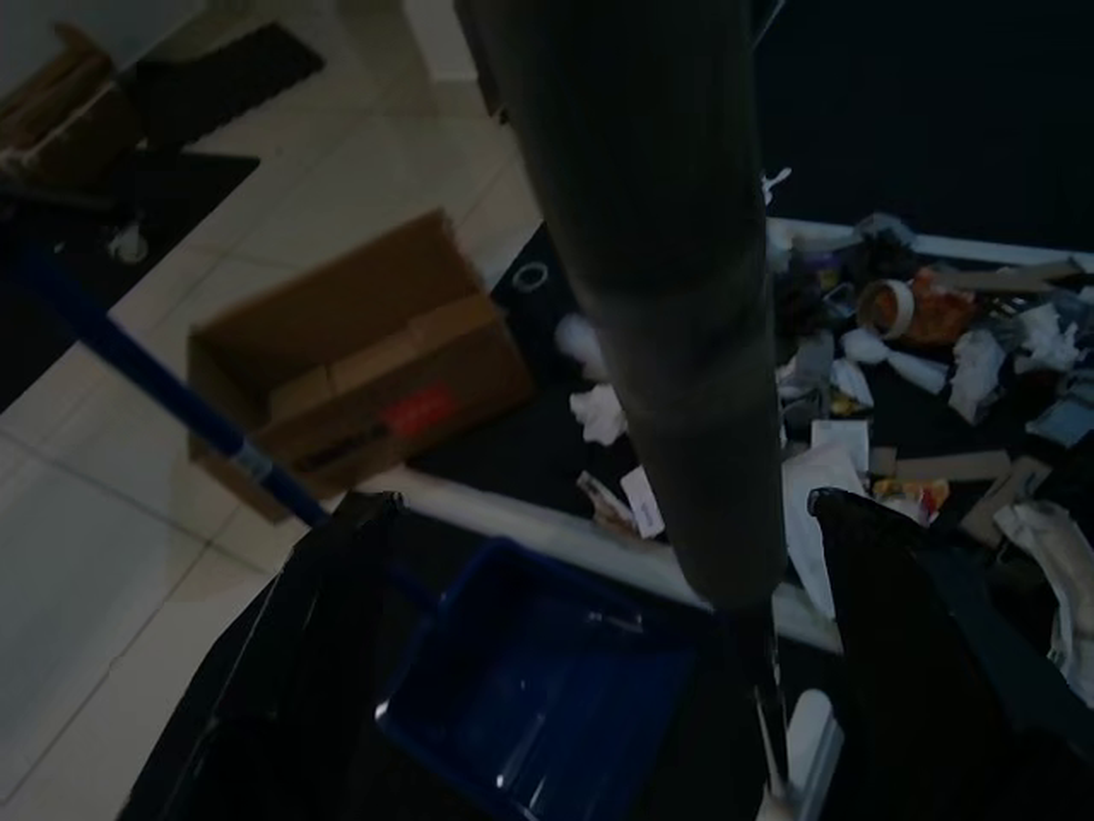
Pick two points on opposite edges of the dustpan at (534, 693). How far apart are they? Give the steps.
Physical size: about 29.4 cm
Endpoints: (417, 635), (655, 754)
Apparent size = sqrt((655 - 417)^2 + (754 - 635)^2) = 266 px
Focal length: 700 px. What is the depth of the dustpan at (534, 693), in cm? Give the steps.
Distance = focal length * physical size / apparent size = 700 * 29.4 / 266 = 77.4 cm
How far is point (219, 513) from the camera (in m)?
1.182
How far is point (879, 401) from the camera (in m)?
0.943
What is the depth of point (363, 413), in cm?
100.0
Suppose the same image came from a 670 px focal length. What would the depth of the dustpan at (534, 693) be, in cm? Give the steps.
Distance = focal length * physical size / apparent size = 670 * 29.4 / 266 = 74.1 cm
